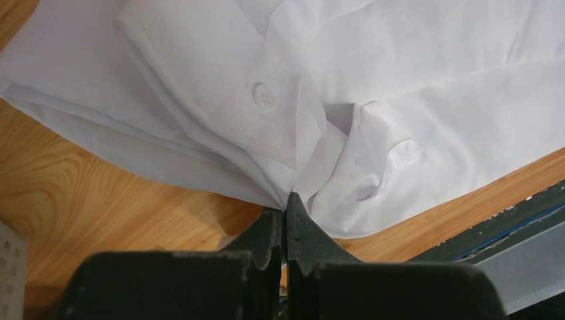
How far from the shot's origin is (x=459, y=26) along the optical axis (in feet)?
0.565

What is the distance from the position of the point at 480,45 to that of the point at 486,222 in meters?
0.274

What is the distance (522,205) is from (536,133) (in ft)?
0.537

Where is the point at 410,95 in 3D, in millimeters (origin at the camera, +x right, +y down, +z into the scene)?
(84, -47, 197)

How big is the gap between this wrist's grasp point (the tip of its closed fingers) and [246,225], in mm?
129

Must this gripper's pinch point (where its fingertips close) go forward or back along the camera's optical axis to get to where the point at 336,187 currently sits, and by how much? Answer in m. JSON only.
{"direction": "forward", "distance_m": 0.035}

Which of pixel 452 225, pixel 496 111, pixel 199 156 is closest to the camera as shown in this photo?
pixel 199 156

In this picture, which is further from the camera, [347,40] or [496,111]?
[496,111]

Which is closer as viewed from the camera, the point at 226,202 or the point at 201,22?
the point at 201,22

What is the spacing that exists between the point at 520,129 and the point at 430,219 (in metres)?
0.138

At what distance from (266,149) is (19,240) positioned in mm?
210

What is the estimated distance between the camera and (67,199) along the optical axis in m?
0.204

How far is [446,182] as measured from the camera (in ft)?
0.827

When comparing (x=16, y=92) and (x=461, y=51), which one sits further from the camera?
(x=461, y=51)

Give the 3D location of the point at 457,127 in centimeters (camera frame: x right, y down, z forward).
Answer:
(13.0, -2.7, 21.9)

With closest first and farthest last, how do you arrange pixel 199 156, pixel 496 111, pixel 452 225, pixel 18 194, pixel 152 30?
pixel 152 30
pixel 199 156
pixel 18 194
pixel 496 111
pixel 452 225

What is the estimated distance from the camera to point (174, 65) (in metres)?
0.124

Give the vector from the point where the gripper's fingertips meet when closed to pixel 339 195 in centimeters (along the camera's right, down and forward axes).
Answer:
(3.5, 0.4, 4.0)

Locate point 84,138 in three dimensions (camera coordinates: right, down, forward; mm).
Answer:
(-99, -12, 139)

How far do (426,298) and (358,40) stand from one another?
0.162 meters

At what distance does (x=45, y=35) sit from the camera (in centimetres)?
12.7

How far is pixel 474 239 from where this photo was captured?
1.287 feet

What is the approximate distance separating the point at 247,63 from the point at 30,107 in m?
0.102

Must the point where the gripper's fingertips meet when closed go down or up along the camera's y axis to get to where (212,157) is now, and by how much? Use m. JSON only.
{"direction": "up", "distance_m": 0.020}

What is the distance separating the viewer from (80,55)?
130 millimetres

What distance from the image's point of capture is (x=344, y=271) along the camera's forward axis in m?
0.033

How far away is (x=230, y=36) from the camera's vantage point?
0.455 feet
